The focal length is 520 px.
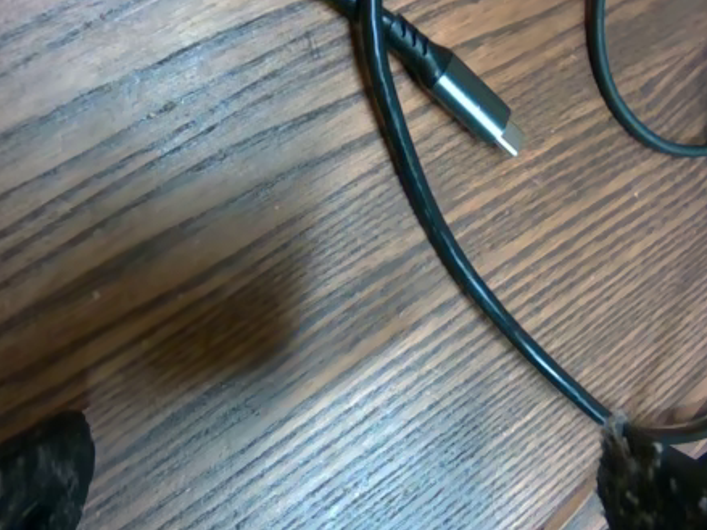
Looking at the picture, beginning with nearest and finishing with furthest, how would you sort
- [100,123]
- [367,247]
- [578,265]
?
[100,123], [367,247], [578,265]

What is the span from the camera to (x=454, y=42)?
0.410ft

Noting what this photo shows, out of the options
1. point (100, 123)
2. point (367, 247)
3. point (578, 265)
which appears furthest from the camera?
point (578, 265)

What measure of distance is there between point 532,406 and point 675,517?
0.068 meters

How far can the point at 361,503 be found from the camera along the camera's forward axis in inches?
5.08

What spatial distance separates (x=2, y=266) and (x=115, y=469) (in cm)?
4.7

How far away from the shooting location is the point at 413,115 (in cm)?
12.3

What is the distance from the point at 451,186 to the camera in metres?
0.128

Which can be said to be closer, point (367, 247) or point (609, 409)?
point (367, 247)

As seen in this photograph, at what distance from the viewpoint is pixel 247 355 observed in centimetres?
11.6

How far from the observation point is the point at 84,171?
0.102 metres

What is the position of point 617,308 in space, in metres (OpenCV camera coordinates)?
(0.075, 0.012, 0.149)

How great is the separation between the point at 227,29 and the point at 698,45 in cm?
13.3

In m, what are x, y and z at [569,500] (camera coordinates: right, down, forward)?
(0.062, 0.068, 0.150)

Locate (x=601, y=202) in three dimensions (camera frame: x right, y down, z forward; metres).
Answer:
(0.068, -0.017, 0.143)

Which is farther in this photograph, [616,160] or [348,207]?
[616,160]

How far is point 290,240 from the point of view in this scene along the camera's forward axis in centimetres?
11.7

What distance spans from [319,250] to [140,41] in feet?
0.185

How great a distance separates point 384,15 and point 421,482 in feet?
0.367

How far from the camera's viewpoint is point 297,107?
0.114 meters

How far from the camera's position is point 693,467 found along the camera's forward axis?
7.4 cm

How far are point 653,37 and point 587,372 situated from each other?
0.312ft

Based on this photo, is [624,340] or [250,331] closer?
[250,331]
